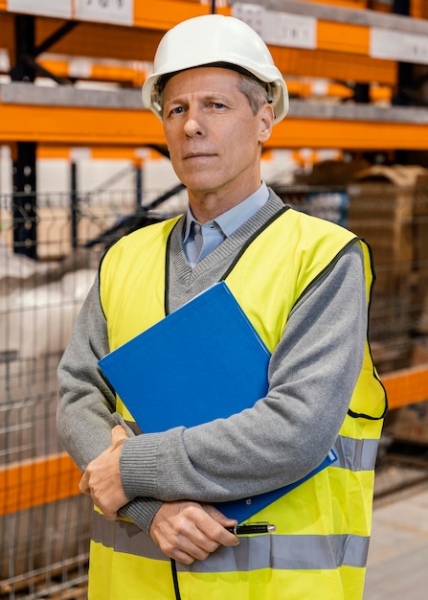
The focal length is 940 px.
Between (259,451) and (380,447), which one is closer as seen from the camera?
(259,451)

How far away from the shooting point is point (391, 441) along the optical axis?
545cm

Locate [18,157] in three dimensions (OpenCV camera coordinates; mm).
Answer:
(-947, -689, 4566)

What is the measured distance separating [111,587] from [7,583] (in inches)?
66.7

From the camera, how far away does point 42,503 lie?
347cm

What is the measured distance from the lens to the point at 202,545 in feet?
5.78

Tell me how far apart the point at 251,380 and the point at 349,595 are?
0.57m

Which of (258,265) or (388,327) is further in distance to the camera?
(388,327)

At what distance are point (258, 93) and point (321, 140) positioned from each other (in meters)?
2.30

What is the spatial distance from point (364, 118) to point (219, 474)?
3008mm

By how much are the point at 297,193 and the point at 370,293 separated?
318cm

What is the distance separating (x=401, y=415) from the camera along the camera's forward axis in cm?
545

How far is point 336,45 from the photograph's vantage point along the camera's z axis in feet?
13.8

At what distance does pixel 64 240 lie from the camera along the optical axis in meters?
3.42

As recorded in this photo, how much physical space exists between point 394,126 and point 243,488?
3.21 m

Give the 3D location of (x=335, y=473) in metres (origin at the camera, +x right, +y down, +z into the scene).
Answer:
(0.25, 0.35, 1.91)

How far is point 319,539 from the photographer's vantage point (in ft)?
6.01

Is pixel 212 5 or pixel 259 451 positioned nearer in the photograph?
pixel 259 451

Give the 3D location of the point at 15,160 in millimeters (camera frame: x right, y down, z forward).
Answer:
(-956, -672, 4547)

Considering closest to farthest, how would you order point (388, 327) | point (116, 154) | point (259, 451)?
point (259, 451)
point (388, 327)
point (116, 154)

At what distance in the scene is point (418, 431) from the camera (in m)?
5.46

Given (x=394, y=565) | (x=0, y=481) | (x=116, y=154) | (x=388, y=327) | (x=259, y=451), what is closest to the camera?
(x=259, y=451)

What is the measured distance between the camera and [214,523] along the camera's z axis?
1.75 meters
